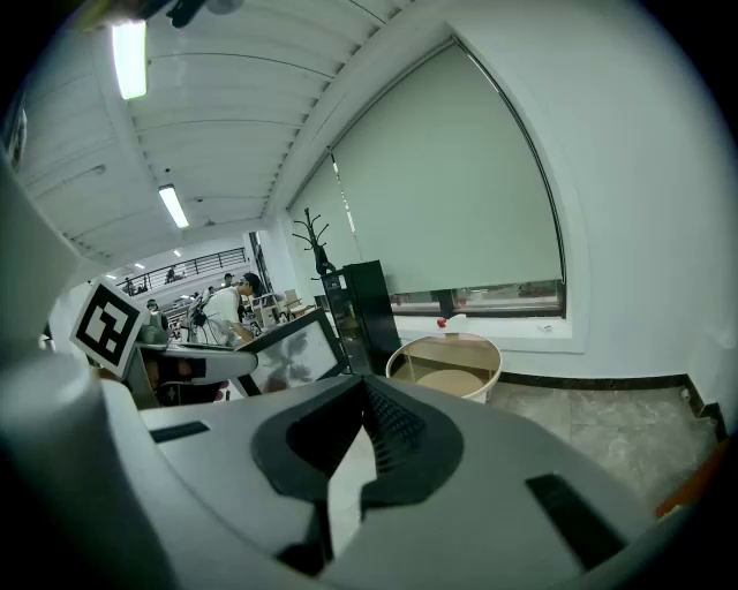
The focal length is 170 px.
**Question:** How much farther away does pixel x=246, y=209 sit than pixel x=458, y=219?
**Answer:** approx. 1.90m

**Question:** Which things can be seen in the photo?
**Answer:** A gripper, a black-and-white square marker, a coat rack, a black cabinet, a round table, a window blind, ceiling lights and people are in view.

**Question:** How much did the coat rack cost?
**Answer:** The photo can't tell us what it cost.

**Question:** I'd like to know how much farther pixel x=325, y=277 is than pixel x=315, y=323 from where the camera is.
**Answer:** approx. 1.22m

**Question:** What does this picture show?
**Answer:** It is a fisheye view past a gripper's jaws into a large white room, with a covered window, a black cabinet, a round table and people in the background.

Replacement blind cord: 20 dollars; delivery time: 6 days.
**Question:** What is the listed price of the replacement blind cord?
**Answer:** 20 dollars

